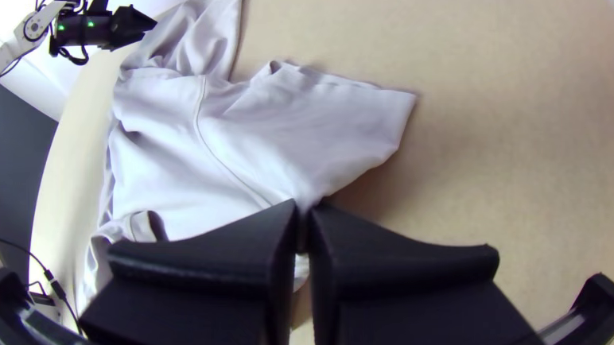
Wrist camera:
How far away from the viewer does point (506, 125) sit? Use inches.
Depth: 6.8 inches.
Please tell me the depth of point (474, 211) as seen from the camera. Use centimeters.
It's roughly 16.7 centimeters from the lens.
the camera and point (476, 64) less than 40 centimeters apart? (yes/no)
yes
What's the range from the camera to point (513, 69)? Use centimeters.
It's roughly 18.0 centimeters from the lens.
